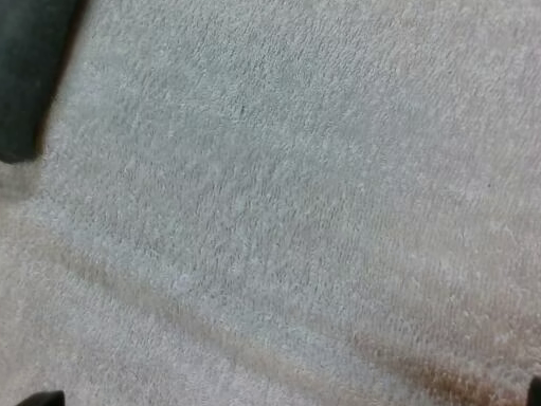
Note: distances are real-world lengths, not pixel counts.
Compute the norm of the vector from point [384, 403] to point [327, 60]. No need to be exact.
7 inches
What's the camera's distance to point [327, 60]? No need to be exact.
14 inches
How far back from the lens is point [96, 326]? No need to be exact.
15 inches
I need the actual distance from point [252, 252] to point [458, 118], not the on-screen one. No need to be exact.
5 inches
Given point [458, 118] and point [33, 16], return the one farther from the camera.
point [33, 16]
